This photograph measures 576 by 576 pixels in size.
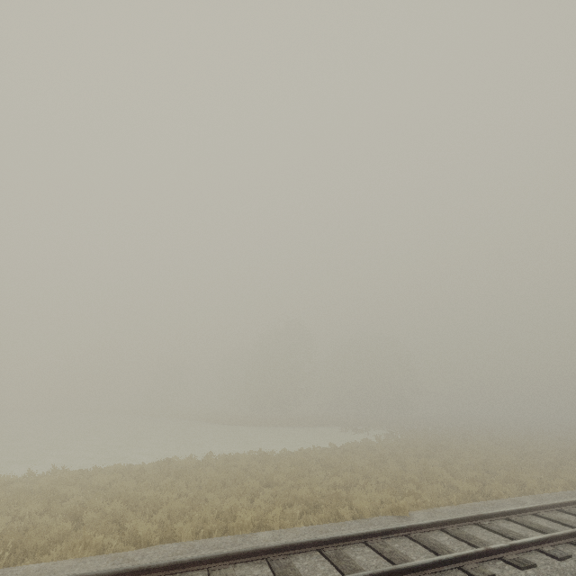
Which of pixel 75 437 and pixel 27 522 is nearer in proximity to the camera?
pixel 27 522

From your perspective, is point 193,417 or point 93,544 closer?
point 93,544

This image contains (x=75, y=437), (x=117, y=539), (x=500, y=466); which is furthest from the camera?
(x=75, y=437)

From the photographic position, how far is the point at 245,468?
1557cm

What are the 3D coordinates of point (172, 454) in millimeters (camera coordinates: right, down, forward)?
(-8916, 12871, 22203)

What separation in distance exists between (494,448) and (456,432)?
512 inches

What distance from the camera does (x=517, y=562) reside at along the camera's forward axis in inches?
243

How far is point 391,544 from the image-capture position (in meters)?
6.94

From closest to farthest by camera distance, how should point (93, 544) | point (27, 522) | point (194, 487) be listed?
point (93, 544), point (27, 522), point (194, 487)

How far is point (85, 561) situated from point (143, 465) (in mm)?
10482

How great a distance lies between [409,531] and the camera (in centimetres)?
739

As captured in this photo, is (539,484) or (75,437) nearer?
(539,484)

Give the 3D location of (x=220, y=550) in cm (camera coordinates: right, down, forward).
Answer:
(-153, 597, 655)

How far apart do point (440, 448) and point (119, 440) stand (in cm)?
2980

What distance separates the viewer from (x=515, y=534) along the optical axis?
746cm

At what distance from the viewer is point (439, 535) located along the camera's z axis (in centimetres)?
741

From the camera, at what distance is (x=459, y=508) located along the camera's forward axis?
980cm

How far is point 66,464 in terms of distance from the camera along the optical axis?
18391 millimetres

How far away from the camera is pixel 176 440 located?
29.5 meters
